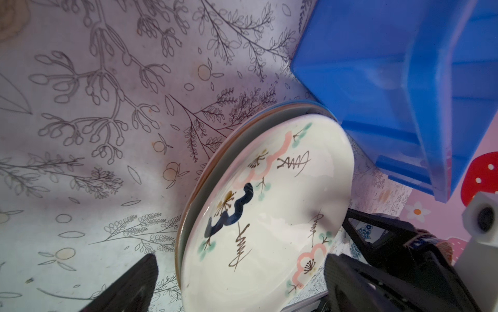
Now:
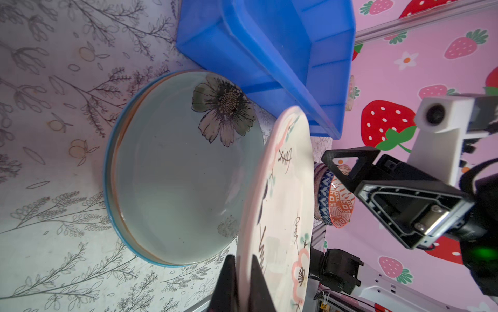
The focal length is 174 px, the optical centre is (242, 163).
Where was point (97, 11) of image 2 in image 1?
[226, 23]
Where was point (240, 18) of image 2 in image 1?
[438, 71]
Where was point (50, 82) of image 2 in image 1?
[165, 101]
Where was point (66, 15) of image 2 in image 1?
[197, 28]
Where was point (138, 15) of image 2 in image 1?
[264, 28]
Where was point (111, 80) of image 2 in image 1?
[218, 102]
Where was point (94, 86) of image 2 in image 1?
[201, 108]
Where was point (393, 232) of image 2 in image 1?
moved
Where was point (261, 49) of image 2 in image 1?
[437, 110]
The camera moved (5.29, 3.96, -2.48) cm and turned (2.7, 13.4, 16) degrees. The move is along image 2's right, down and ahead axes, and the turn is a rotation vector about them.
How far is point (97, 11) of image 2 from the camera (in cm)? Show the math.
Same point in image 1: (226, 23)
Lens distortion: small, but non-square pixels can throw off triangulation
Depth ≈ 13.5 cm
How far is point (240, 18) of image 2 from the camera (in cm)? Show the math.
Same point in image 1: (438, 71)
Lens distortion: small, but non-square pixels can throw off triangulation
Depth ≈ 11.7 cm
